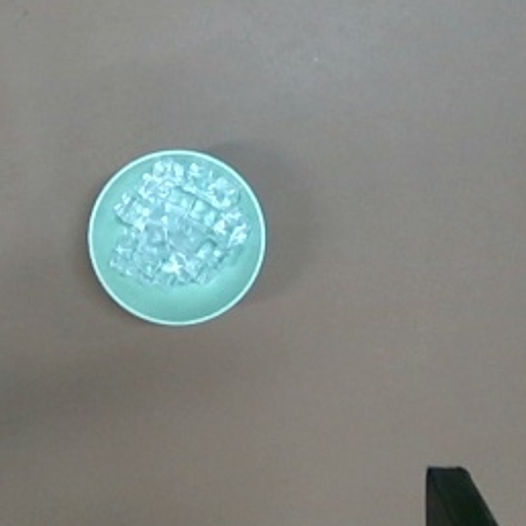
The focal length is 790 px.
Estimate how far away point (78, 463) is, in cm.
66.7
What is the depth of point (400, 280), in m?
0.662
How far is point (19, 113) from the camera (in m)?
0.639
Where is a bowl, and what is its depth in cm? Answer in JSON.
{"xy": [178, 241], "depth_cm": 62.5}
